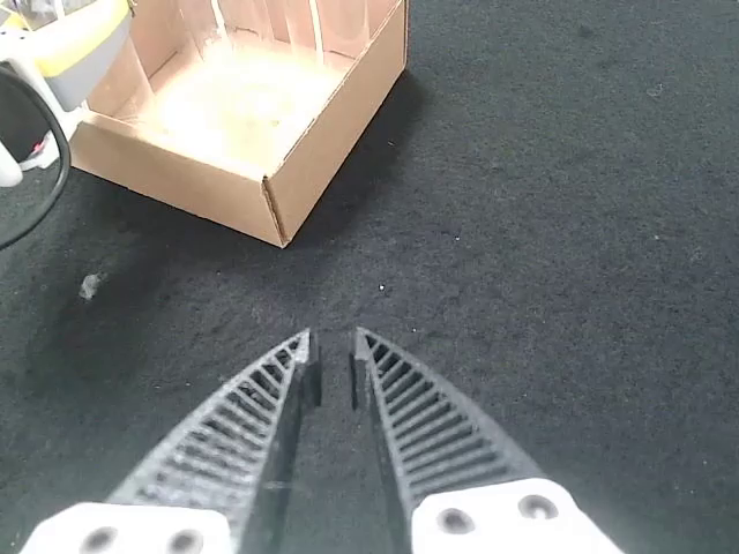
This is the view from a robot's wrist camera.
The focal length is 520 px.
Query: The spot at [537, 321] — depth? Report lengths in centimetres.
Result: Roughly 24.9 centimetres.
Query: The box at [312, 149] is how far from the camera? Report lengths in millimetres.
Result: About 276 millimetres.
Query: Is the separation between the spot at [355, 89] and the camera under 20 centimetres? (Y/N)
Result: N.
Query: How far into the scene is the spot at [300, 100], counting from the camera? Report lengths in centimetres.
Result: Maybe 35.3 centimetres.
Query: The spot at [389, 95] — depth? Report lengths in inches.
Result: Close to 13.6 inches.
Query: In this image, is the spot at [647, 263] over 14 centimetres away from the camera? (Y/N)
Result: Y.
